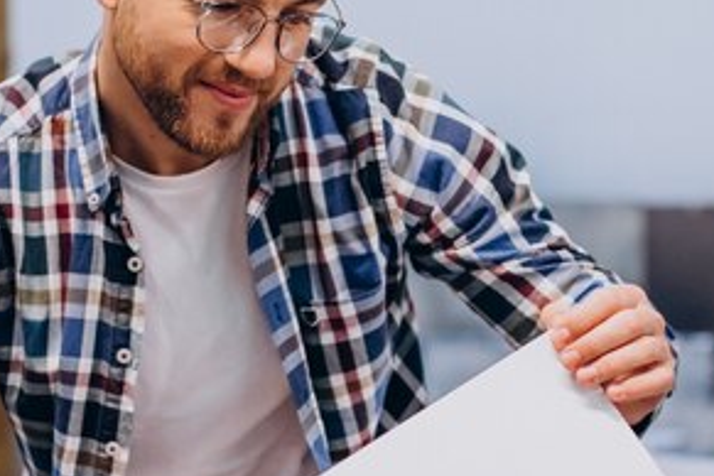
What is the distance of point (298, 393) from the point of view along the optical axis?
1.17 meters

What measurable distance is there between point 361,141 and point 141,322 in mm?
239

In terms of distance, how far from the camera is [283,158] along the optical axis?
3.93 feet

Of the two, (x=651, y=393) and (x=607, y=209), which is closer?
(x=651, y=393)

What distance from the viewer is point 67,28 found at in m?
5.01

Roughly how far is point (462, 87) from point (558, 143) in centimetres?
39

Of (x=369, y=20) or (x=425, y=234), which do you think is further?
(x=369, y=20)

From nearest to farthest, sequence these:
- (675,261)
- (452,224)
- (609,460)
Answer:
1. (609,460)
2. (452,224)
3. (675,261)

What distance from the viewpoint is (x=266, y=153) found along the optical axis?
3.92ft

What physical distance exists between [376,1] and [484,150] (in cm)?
372

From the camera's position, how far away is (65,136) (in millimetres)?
1205

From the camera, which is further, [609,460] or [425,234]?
[425,234]

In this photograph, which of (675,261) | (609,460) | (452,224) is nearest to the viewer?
(609,460)

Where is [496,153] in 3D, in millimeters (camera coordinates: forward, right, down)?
(1195, 120, -72)

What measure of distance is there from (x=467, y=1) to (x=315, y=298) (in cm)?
372

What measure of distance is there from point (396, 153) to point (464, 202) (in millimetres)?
74

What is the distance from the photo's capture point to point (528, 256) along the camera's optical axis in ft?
3.78

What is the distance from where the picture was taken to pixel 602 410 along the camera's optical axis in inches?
29.0

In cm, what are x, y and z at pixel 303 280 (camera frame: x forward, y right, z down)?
(120, -5, 4)

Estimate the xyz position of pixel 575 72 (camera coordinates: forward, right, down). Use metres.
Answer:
(4.72, 0.74, -0.56)

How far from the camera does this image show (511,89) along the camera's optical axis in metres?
4.76

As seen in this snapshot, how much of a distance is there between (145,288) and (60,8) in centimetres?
399

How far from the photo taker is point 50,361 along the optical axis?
1.17 m
